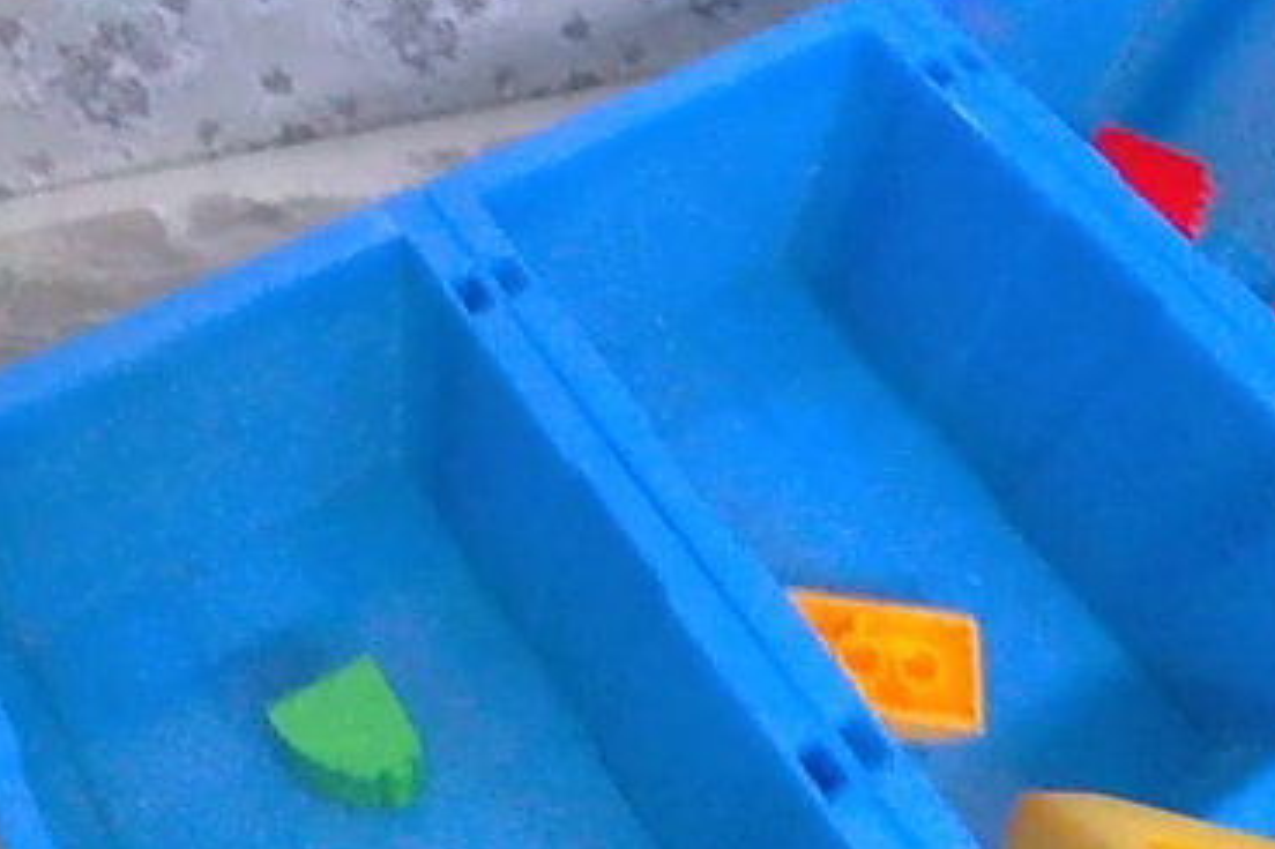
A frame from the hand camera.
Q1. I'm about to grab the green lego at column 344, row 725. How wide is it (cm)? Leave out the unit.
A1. 3.1

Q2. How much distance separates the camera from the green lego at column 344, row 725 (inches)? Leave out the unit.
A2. 13.9

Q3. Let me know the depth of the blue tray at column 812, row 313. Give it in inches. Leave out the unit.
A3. 18.3

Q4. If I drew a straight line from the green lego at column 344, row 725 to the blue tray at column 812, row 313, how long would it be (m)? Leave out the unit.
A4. 0.218

